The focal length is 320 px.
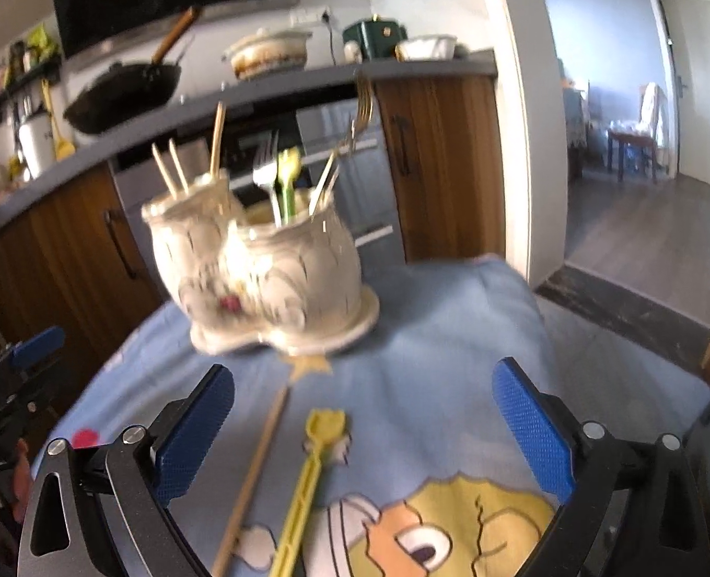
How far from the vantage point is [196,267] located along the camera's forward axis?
0.221 m

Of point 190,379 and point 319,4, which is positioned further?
point 319,4

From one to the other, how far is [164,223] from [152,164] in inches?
16.25

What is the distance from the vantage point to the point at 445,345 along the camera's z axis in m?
0.236

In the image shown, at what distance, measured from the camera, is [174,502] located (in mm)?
153

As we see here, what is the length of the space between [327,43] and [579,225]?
151.4 cm

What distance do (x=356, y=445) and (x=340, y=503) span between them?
4.0 centimetres

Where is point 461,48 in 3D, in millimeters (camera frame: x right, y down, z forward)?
(345, -786, 796)

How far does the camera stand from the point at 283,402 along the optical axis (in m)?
0.224

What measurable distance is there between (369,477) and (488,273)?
220 mm

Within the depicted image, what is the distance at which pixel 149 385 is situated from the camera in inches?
10.07

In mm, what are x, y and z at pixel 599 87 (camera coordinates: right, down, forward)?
(2370, -1928, 1972)

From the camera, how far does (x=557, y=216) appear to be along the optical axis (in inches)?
39.35

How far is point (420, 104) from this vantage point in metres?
0.704

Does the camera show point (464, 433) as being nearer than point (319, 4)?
Yes

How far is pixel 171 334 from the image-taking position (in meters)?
0.319

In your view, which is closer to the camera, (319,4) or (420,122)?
(420,122)

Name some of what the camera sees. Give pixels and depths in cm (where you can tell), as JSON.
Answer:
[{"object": "wooden star-tipped stick", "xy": [260, 458], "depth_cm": 18.2}, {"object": "doorway", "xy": [699, 87]}, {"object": "yellow-green utensil", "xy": [307, 490], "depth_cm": 15.6}, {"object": "green-yellow utensil", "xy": [286, 181], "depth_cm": 24.4}]
